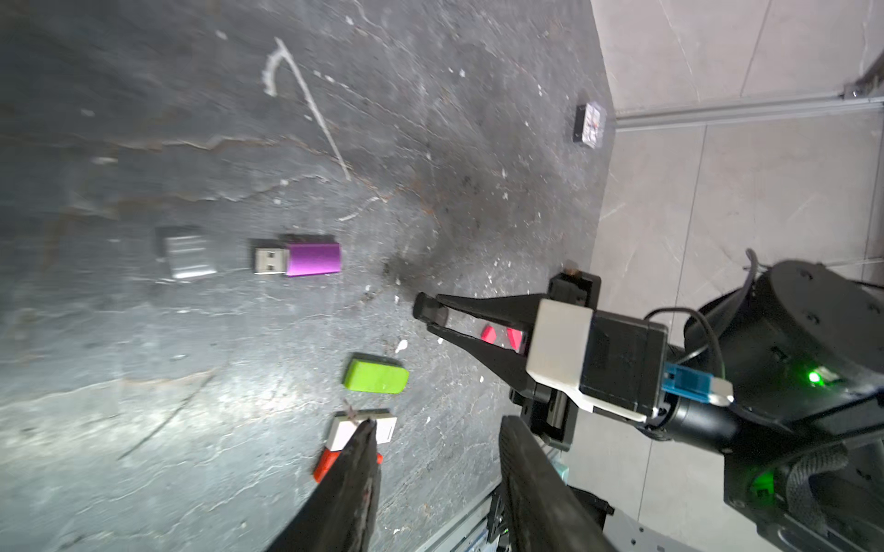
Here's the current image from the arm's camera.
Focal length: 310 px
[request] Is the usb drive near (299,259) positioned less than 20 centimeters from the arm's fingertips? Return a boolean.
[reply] true
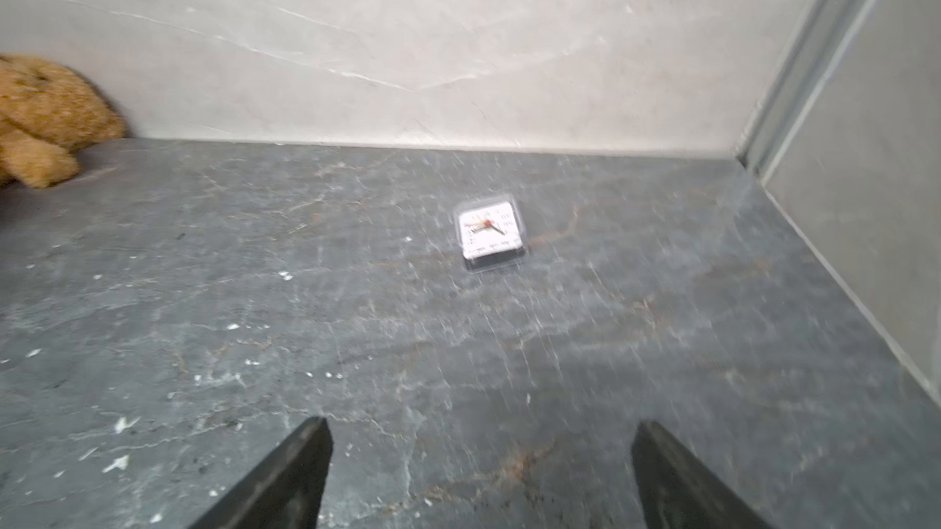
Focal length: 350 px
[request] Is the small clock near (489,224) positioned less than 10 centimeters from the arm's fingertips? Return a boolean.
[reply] false
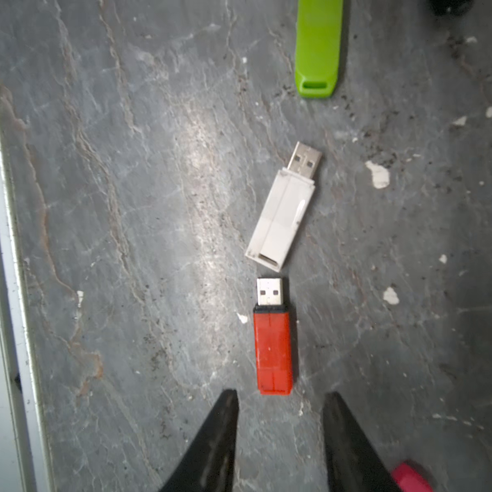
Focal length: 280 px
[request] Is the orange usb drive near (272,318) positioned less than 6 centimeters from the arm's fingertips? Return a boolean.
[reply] true
